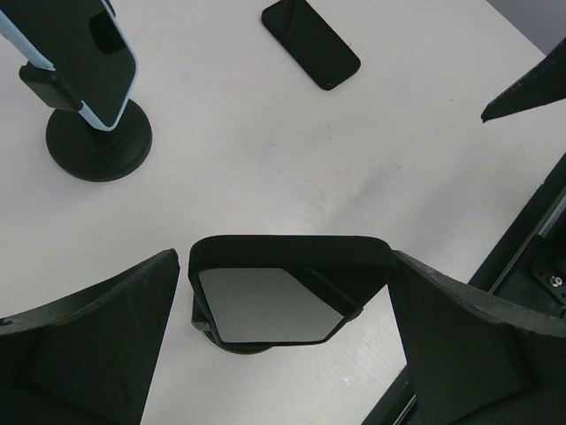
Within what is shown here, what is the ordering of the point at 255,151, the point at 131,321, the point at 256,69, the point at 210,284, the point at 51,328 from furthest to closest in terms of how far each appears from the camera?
the point at 256,69
the point at 255,151
the point at 210,284
the point at 131,321
the point at 51,328

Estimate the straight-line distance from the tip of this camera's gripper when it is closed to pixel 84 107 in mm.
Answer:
202

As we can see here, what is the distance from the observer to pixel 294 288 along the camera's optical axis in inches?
5.38

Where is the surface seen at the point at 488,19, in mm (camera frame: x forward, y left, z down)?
(583, -346, -336)

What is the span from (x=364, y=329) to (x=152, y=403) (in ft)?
0.785

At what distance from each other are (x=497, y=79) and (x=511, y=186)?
7.23 inches

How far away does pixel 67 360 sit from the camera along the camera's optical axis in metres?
0.075

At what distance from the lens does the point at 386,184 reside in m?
0.460

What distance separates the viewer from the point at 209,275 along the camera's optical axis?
0.123 meters

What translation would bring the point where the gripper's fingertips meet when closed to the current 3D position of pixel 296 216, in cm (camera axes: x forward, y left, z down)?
(27.4, -1.6, -1.9)

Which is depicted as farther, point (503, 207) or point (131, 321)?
point (503, 207)

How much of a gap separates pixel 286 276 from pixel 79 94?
0.697 ft

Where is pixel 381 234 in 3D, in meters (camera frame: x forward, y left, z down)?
(0.439, -0.122, 0.020)

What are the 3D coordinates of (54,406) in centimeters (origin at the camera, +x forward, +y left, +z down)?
(7.2, 4.8, 4.0)

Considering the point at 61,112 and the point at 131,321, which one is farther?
the point at 61,112

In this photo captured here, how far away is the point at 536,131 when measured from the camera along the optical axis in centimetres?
53.5

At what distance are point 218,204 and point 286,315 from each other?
0.855 ft

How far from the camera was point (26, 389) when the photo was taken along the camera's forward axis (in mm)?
63

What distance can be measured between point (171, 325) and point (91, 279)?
0.097 m

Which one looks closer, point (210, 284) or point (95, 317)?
point (95, 317)

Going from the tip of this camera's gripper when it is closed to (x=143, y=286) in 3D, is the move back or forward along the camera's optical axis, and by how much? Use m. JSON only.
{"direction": "back", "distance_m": 0.035}

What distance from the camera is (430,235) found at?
0.452 meters

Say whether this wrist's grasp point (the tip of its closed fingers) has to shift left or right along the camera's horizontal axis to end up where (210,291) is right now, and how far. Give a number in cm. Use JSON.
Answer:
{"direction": "left", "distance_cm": 2.8}

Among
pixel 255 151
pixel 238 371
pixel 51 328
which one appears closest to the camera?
pixel 51 328

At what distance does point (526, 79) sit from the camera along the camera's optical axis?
0.213 m

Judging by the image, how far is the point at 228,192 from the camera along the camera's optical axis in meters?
0.416

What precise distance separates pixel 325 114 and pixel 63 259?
1.180 ft
